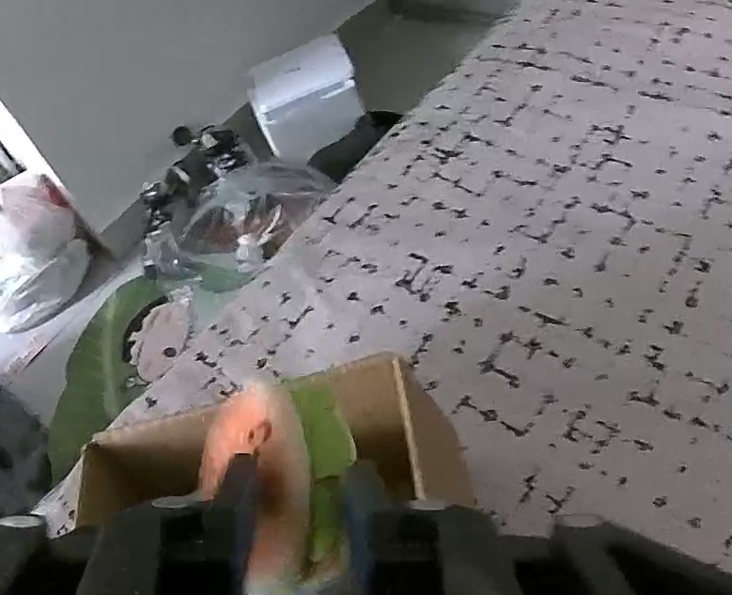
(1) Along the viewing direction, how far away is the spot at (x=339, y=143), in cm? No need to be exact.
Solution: 123 cm
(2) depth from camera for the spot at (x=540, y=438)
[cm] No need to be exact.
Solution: 33 cm
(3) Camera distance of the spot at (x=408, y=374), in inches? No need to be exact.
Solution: 11 in
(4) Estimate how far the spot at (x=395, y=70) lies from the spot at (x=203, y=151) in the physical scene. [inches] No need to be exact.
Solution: 19 in
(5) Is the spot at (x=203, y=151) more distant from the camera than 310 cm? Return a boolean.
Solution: false
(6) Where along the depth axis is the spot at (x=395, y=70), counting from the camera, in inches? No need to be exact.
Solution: 58 in
